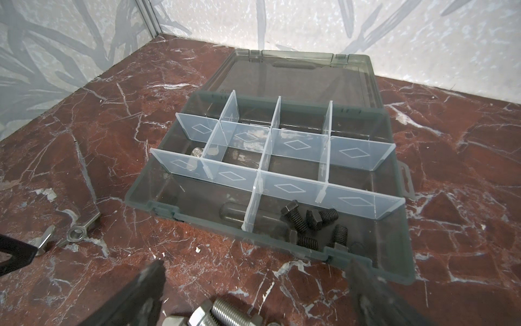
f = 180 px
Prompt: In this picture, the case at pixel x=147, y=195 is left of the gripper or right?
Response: Left, no doubt.

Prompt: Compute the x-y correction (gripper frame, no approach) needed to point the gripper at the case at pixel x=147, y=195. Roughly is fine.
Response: Shift 0.14 m left and 0.06 m down.

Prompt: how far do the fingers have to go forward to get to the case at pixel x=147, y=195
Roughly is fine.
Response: Still 0.14 m.

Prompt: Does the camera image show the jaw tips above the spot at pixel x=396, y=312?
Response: Yes.

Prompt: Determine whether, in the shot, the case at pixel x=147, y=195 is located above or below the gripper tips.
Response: In the shot, the case at pixel x=147, y=195 is above the gripper tips.

